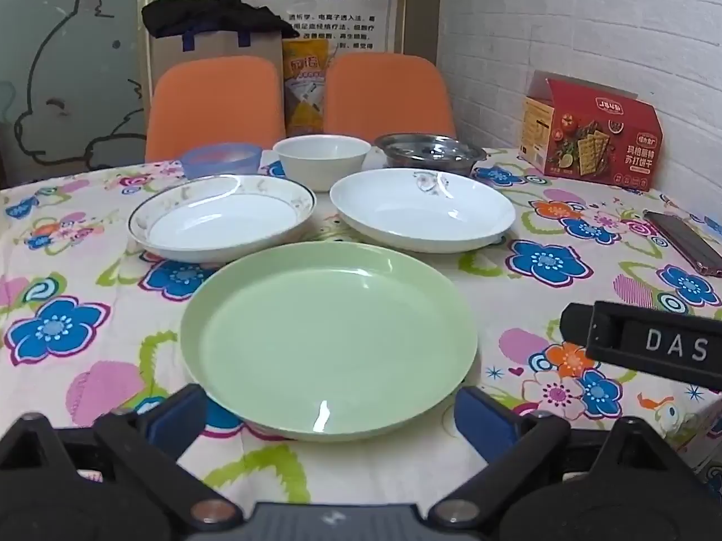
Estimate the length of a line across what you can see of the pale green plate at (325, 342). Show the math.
Actual span ≈ 17.6 cm
Edge pixels: (181, 341), (476, 341)
Apparent span = 476 - 181 = 295 px
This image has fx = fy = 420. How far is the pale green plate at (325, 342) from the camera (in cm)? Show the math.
Distance from the camera = focal length * actual span / apparent span = 420 * 17.6 / 295 = 25.1 cm
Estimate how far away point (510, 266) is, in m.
0.342
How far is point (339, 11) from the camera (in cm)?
125.3
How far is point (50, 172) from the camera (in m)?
1.382
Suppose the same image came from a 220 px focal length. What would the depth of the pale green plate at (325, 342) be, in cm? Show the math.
Distance from the camera = focal length * actual span / apparent span = 220 * 17.6 / 295 = 13.1 cm
